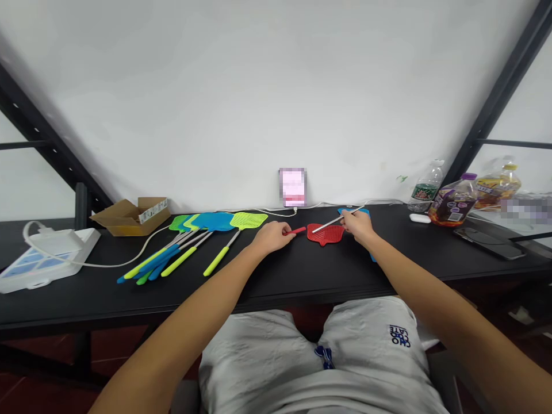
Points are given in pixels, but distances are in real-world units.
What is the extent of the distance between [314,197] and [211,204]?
0.366m

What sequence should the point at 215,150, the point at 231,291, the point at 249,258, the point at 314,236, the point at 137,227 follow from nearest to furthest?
the point at 231,291, the point at 249,258, the point at 314,236, the point at 137,227, the point at 215,150

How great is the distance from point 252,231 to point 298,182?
0.247 meters

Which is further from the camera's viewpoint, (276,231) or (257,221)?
(257,221)

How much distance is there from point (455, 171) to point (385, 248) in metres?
0.546

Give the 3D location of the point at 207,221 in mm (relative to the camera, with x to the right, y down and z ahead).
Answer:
(-198, 56, 592)

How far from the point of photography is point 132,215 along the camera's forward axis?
646 mm

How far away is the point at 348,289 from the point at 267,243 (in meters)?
0.217

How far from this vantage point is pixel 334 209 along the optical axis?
26.82 inches

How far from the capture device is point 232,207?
2.203 feet

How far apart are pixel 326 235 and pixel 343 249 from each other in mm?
66

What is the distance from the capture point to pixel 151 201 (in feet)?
2.187

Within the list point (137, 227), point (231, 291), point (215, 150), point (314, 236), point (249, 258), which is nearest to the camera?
point (231, 291)

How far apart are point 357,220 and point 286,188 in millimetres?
268

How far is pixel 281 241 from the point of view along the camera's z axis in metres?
0.422

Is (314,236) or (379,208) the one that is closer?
(314,236)

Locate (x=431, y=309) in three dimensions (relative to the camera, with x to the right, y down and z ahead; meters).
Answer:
(0.230, 0.202, 0.236)

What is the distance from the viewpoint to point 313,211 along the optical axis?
663 millimetres

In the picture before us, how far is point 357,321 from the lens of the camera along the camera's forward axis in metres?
0.395

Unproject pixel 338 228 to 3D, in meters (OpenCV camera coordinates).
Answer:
(0.175, 0.081, 0.493)

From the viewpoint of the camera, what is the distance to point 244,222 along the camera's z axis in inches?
22.97

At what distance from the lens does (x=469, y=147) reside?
0.491 meters
